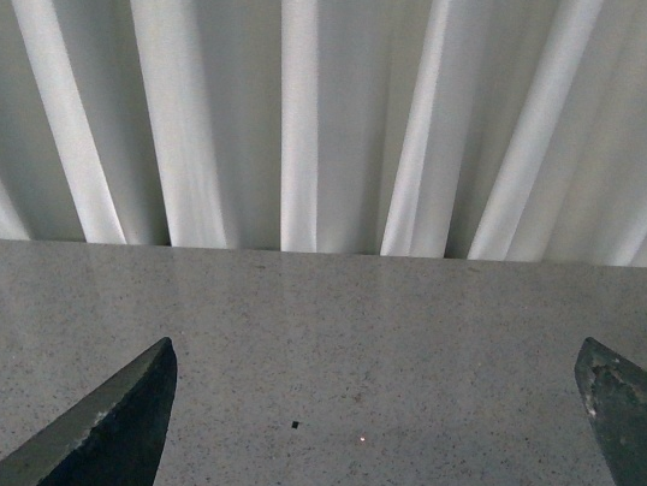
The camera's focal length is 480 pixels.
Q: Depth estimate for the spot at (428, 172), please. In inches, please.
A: 22.5
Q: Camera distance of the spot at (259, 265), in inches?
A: 25.0
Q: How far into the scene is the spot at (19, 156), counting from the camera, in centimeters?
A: 64.0
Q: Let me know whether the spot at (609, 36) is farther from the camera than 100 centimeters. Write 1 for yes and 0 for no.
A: 0
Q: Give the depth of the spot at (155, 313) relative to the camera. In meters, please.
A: 0.546
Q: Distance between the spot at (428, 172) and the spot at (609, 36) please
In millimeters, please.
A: 228
